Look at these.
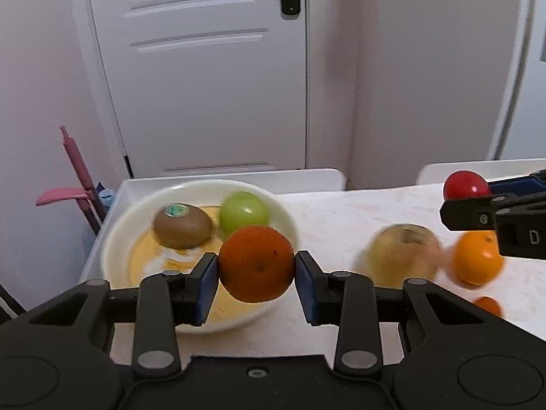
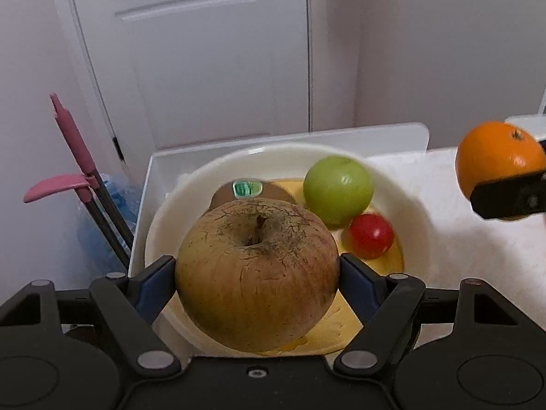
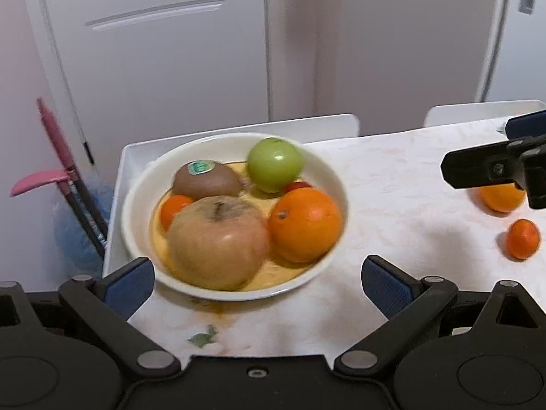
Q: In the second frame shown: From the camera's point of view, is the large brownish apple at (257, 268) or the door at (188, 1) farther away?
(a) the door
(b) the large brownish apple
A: a
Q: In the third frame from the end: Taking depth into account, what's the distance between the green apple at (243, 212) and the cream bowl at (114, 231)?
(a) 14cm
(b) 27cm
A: a
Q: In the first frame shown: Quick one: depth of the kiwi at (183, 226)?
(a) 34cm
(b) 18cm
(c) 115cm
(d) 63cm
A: a
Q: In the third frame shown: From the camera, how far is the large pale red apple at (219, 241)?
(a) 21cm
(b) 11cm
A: a
